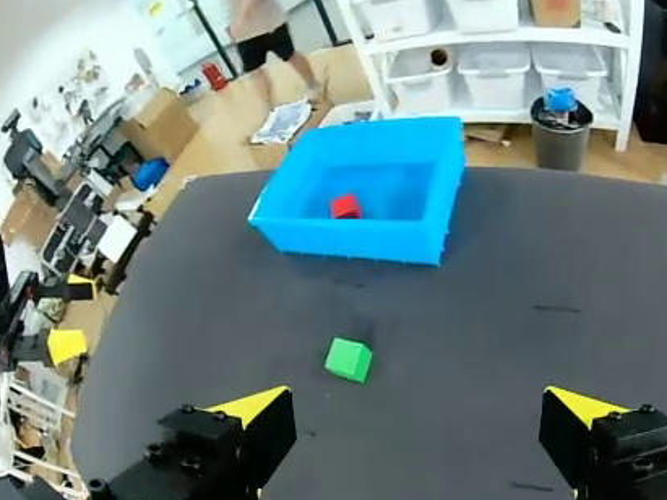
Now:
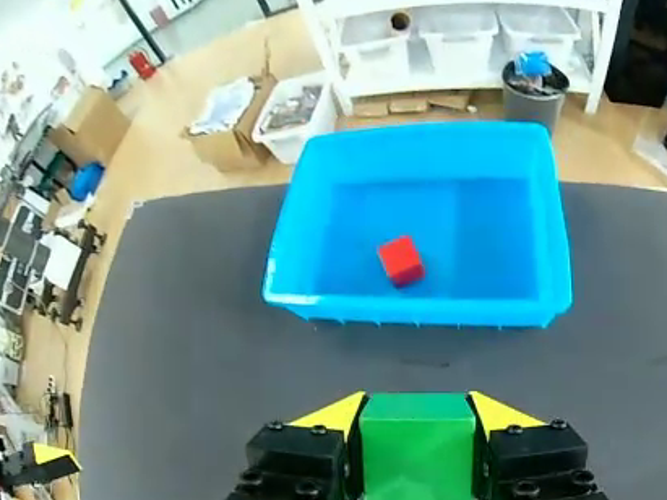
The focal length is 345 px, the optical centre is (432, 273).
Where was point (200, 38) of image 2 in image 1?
[271, 59]
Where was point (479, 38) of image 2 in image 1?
[511, 75]
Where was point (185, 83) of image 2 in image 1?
[253, 99]
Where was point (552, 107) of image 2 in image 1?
[576, 141]
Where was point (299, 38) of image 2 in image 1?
[358, 68]
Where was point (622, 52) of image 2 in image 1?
[649, 89]
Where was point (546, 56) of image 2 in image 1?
[573, 92]
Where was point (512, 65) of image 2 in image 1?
[540, 101]
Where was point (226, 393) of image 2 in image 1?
[215, 300]
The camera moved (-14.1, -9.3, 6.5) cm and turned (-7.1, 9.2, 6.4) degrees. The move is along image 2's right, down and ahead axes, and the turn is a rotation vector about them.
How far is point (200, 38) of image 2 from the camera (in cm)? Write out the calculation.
In image 1: (271, 59)
Lens distortion: too large to triangulate
Depth ≈ 229.2 cm
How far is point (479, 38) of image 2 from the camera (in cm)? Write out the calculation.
In image 1: (511, 75)
Lens distortion: too large to triangulate
Depth ≈ 105.3 cm
